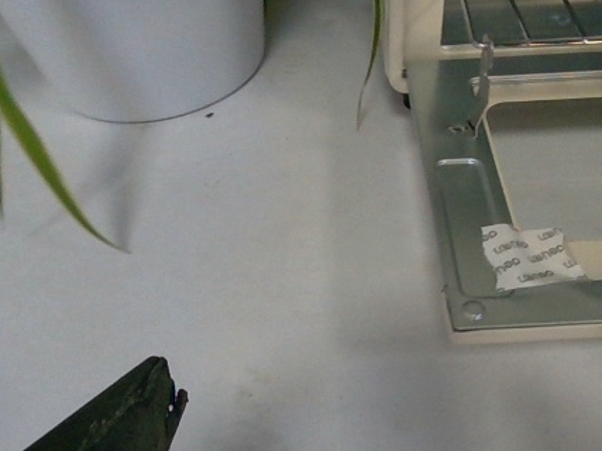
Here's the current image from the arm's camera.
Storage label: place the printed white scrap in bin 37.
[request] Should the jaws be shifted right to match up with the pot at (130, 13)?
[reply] no
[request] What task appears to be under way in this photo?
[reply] Possibly manipulating items at an open toaster oven.
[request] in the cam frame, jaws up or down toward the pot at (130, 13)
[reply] up
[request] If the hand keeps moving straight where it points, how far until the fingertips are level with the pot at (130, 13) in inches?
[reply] 8.8
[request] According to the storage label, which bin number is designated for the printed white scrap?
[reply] The printed white scrap is designated for bin 37.
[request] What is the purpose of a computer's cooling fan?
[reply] A cooling fan moves air through the computer to carry heat away from its components.
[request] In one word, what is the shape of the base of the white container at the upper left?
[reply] Round
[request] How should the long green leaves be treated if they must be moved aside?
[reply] Gently, without bending or tearing them.
